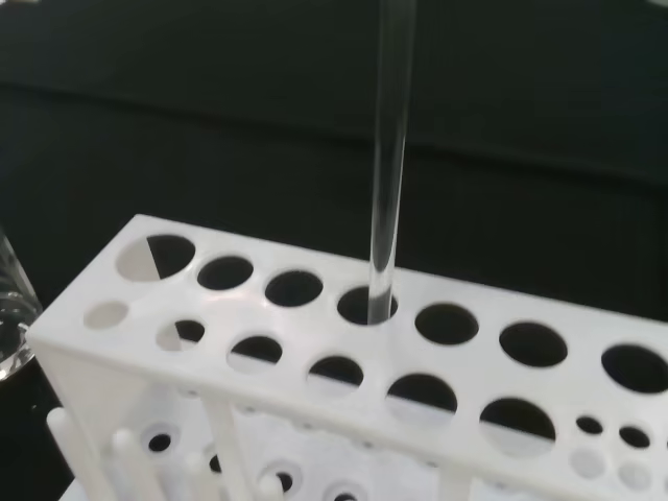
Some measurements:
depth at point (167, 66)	58.1 cm.
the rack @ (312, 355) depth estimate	20.9 cm.
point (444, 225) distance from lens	39.5 cm.
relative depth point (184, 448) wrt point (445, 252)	-9.6 cm.
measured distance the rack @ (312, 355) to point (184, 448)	10.6 cm.
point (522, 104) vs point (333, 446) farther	Point (522, 104).
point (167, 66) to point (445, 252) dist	34.2 cm.
